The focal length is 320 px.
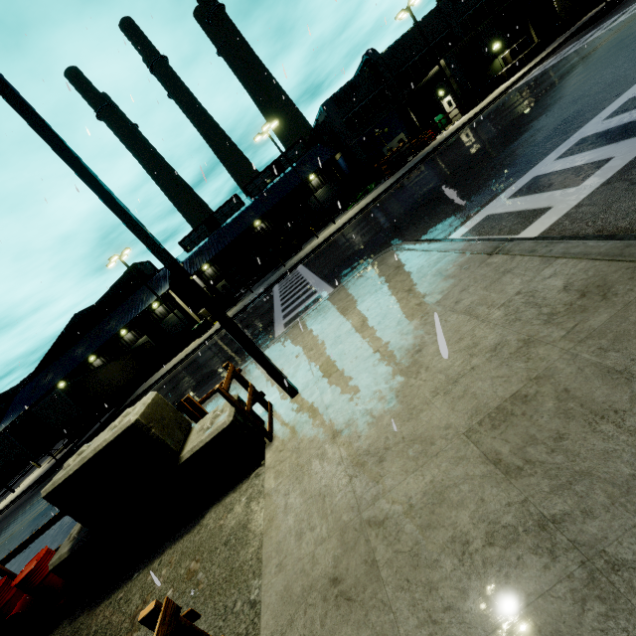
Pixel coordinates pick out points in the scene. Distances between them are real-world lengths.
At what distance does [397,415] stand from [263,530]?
2090 mm

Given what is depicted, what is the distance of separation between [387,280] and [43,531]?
29.5 feet

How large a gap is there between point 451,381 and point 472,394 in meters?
0.36

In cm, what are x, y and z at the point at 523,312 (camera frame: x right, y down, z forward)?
(244, -6, 378)

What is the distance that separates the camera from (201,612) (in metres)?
3.63

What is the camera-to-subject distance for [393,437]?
3.58m

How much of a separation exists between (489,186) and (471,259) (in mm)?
5000

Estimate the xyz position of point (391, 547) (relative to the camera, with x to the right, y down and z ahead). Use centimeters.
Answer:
(60, 189, 263)

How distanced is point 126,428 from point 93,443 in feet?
3.25

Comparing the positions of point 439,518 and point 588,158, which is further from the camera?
point 588,158

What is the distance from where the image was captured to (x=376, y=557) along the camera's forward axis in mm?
2641

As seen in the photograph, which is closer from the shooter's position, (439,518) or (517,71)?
(439,518)

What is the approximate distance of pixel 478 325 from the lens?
4.14 m

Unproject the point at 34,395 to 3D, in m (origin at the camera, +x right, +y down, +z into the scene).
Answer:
(-30.31, 8.23, 33.97)

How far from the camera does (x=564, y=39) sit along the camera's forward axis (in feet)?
79.6

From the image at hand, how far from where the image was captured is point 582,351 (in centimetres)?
287

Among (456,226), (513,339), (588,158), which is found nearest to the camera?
(513,339)

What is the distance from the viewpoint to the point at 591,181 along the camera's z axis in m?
5.65

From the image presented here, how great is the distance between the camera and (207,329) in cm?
2934

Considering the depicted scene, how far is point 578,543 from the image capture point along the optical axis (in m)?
1.91

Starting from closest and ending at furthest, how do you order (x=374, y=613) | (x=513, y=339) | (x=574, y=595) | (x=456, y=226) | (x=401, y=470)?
(x=574, y=595)
(x=374, y=613)
(x=401, y=470)
(x=513, y=339)
(x=456, y=226)

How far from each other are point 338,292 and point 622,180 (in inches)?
261

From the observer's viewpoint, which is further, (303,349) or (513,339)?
(303,349)
